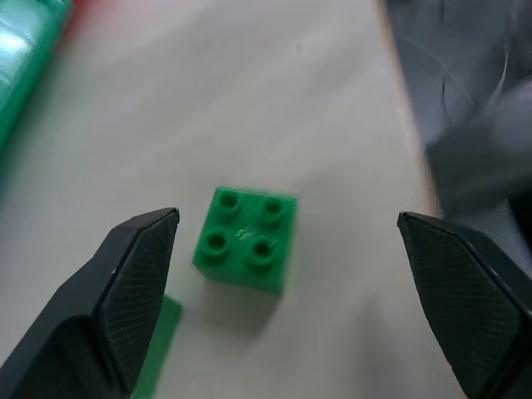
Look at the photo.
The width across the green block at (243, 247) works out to 3 cm.
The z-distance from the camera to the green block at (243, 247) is 12 cm.
